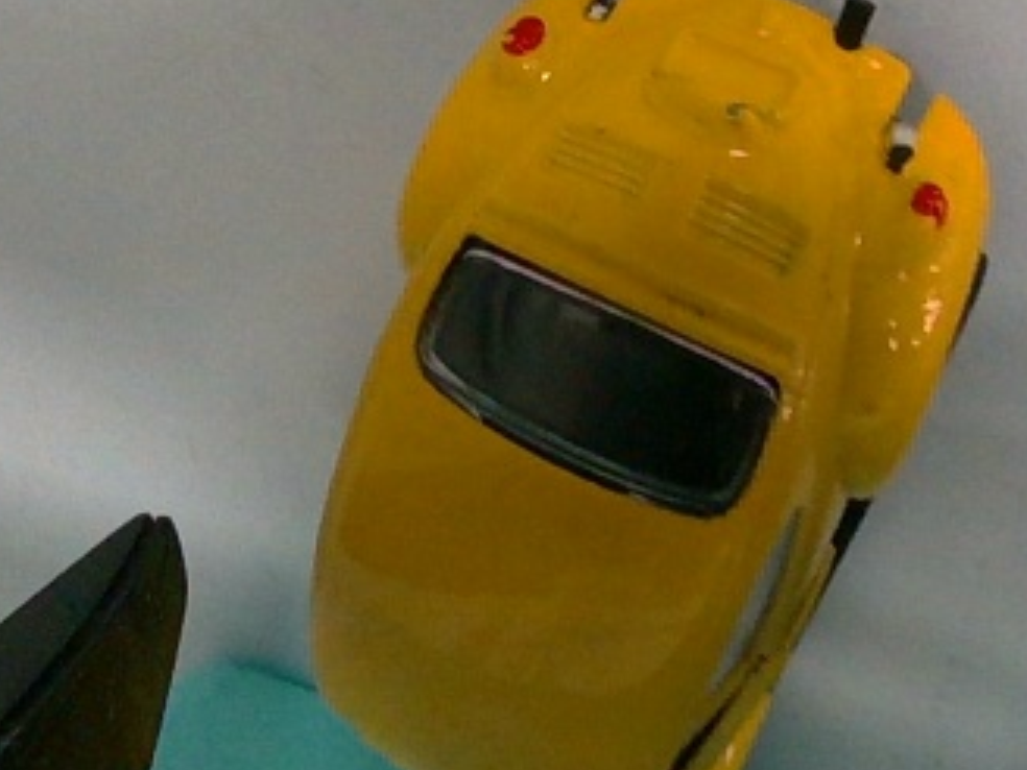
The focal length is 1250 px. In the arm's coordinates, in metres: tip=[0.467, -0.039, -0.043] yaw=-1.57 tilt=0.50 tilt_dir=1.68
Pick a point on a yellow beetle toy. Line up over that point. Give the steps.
Yellow beetle toy: at (655, 414)
Spot straight below the gripper: (662, 525)
Error right in the image ≈ 0.003 m
Error up in the image ≈ 0.021 m
Image right, in the arm's axes = (cos(yaw), sin(yaw)) = (cos(-1.57), sin(-1.57)) = (0.001, -1.000)
Image up, in the arm's axes = (-sin(yaw), cos(yaw)) = (1.000, 0.001)
Move = error right × image right + error up × image up = 0.003 × (0.001, -1.000) + 0.021 × (1.000, 0.001) = (0.021, -0.003) m
New position = tip + move = (0.467, -0.039) + (0.021, -0.003) = (0.488, -0.042) m
Distance to move = √(0.021² + (-0.003)²) = 0.021 m
Lined up to begin with (within 0.02 m)? 0.021 ≥ 0.02, so no
